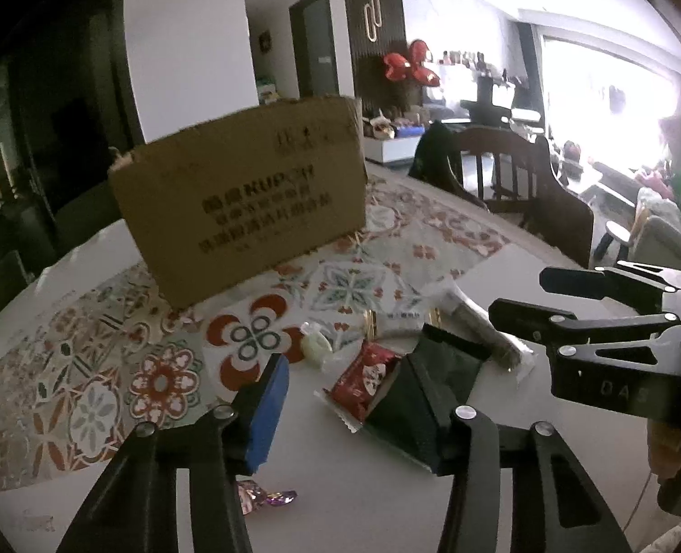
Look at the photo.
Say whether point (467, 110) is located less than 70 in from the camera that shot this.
No

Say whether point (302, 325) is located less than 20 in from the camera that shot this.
Yes

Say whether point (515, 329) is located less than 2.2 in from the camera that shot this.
No

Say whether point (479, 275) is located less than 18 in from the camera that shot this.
Yes

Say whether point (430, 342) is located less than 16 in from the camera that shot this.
Yes

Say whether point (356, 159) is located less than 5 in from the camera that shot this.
No

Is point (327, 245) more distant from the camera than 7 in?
Yes

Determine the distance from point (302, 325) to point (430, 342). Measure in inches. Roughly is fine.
4 in

